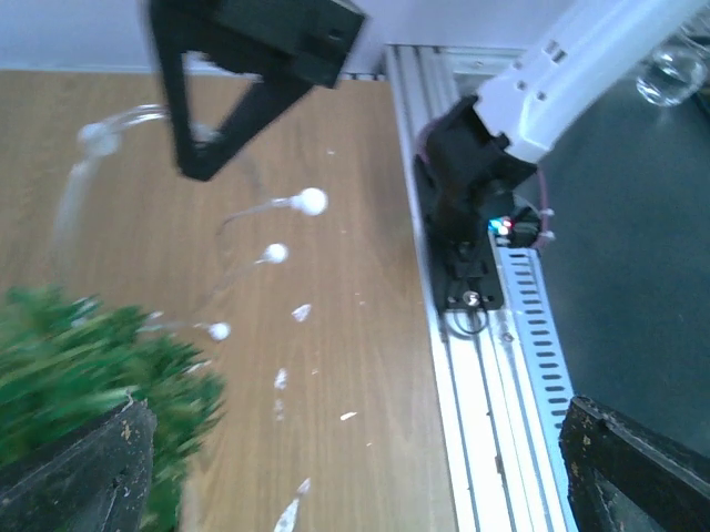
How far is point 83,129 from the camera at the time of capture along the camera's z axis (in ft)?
1.65

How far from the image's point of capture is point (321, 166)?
50.7 centimetres

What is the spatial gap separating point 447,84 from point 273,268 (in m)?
0.36

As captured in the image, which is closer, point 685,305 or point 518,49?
point 685,305

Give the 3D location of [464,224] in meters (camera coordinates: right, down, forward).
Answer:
(0.107, -0.045, 0.420)

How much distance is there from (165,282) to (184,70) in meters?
0.29

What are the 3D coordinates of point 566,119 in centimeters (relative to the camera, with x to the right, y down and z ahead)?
(15.7, -11.2, 31.9)

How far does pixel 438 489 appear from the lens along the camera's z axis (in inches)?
14.08

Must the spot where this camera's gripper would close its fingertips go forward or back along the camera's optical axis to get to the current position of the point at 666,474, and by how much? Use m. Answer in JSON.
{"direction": "back", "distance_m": 0.033}

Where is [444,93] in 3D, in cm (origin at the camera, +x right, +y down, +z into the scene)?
(12.3, -23.9, 58.4)

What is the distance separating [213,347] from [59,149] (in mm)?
303

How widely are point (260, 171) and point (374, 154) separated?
137 mm

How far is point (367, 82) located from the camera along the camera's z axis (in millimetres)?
584

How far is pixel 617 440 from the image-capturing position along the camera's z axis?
0.07 meters

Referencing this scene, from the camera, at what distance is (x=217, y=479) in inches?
13.62

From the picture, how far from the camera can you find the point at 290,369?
0.39 meters

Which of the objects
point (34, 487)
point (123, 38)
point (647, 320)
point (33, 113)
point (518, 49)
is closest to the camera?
point (34, 487)

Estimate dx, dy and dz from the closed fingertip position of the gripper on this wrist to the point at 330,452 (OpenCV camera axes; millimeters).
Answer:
(-20, 118, 268)

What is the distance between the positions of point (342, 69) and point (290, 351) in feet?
0.95

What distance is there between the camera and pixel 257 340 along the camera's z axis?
0.40 metres

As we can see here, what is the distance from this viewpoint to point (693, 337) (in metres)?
0.44

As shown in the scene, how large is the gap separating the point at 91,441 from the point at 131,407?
0.044ft

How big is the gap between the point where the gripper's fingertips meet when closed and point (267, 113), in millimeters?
141

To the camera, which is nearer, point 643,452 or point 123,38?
point 643,452

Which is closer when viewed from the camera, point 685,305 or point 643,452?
point 643,452

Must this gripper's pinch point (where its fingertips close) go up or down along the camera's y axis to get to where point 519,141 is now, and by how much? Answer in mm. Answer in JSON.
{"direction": "up", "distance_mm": 130}

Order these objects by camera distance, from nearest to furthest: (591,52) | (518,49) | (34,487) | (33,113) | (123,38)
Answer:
(34,487)
(591,52)
(33,113)
(123,38)
(518,49)
